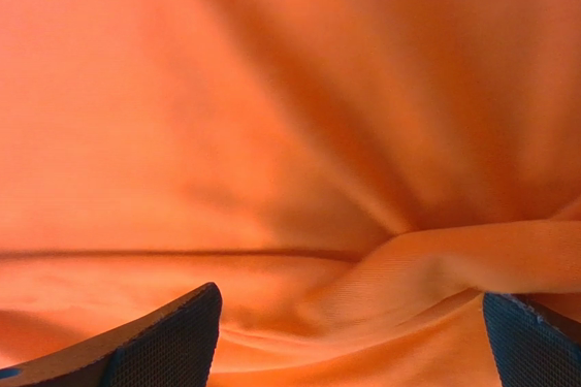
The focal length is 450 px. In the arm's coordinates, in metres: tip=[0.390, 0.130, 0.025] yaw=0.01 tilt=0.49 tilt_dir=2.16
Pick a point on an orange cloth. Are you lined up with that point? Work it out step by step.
Orange cloth: pixel (366, 155)
Going straight down, the gripper lands at: (354, 288)
Gap right in the picture ≈ 0.000 m
Gap up in the picture ≈ 0.042 m
Picture right, in the arm's axes = (cos(yaw), sin(yaw)) = (cos(0.01), sin(0.01)) = (1.000, 0.010)
Picture up, in the arm's axes = (-sin(yaw), cos(yaw)) = (-0.010, 1.000)
Move = gap right × picture right + gap up × picture up = 0.000 × (1.000, 0.010) + 0.042 × (-0.010, 1.000) = (0.000, 0.042) m
New position = tip + move = (0.390, 0.130) + (0.000, 0.042) = (0.390, 0.172) m
Length of the move = √(0.000² + 0.042²) = 0.042 m
Lined up (within 0.02 m)? 0.042 ≥ 0.02, so no
